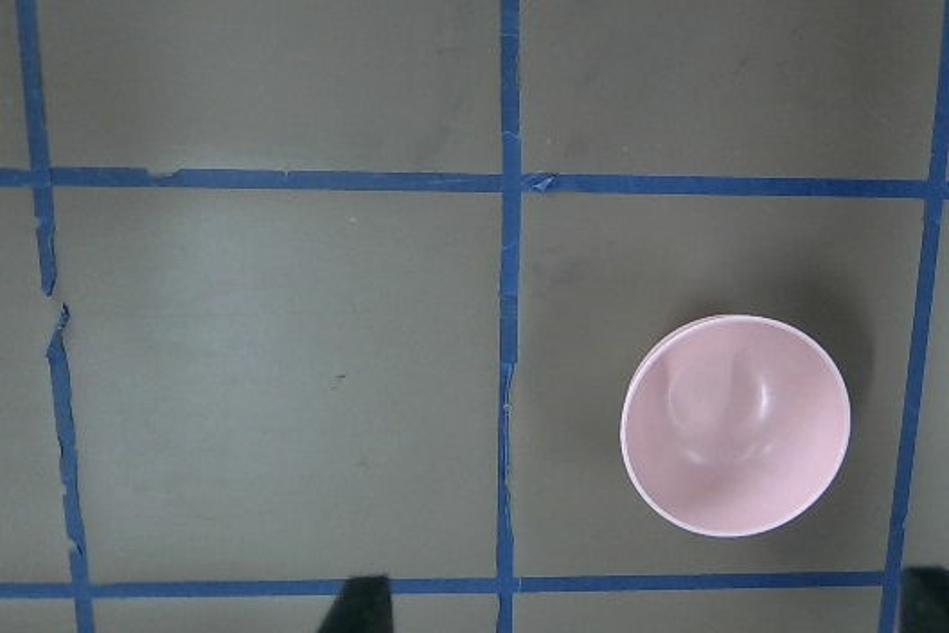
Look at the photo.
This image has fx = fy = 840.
78 centimeters forward along the gripper axis — would that still leave it short of the bowl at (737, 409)?
a) No b) Yes
Answer: a)
